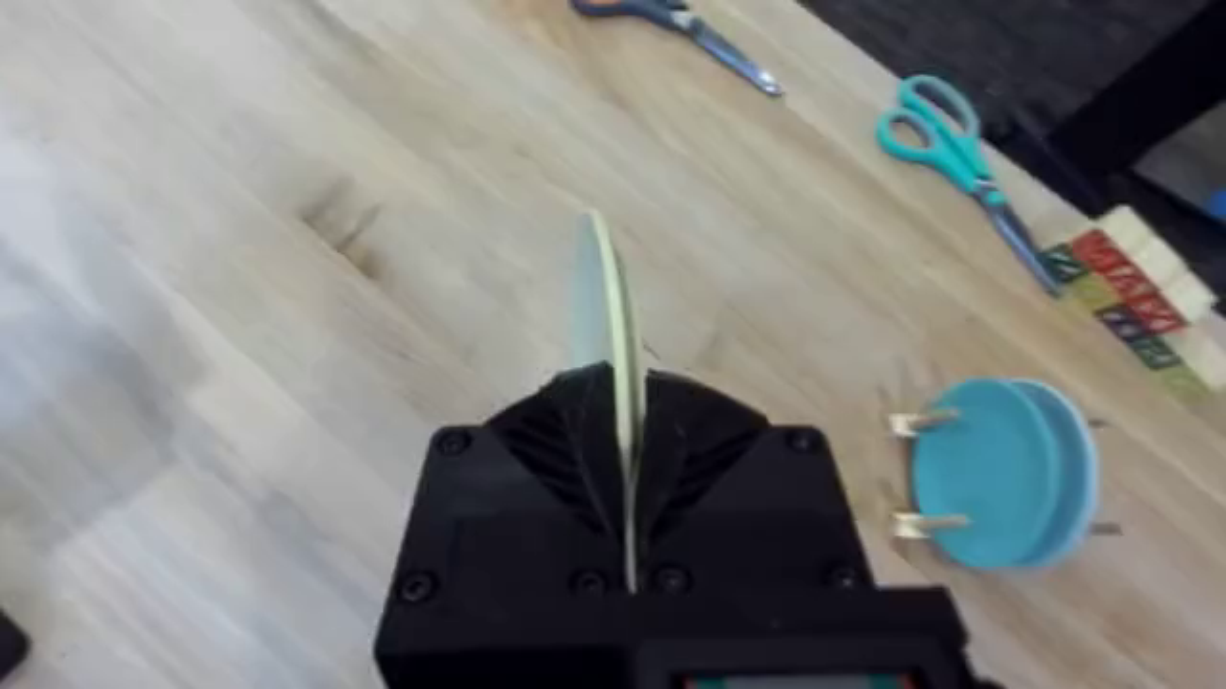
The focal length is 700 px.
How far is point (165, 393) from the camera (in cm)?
45.9
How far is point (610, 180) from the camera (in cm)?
53.0
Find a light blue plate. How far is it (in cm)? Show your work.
Location: (1064, 450)
Opposite edges: (980, 380), (1026, 566)
Size in pixels = √((1026 - 980)² + (566 - 380)²) = 192 px
Real size ≈ 11.0 cm
Depth = focal length × real size / size in pixels = 700 × 11.0 / 192 = 40.1 cm
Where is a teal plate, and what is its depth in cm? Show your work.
Location: (981, 469)
Opposite edges: (986, 379), (986, 567)
Size in pixels = 567 - 379 = 188 px
Real size ≈ 11.2 cm
Depth = focal length × real size / size in pixels = 700 × 11.2 / 188 = 41.7 cm
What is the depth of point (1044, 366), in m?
0.523
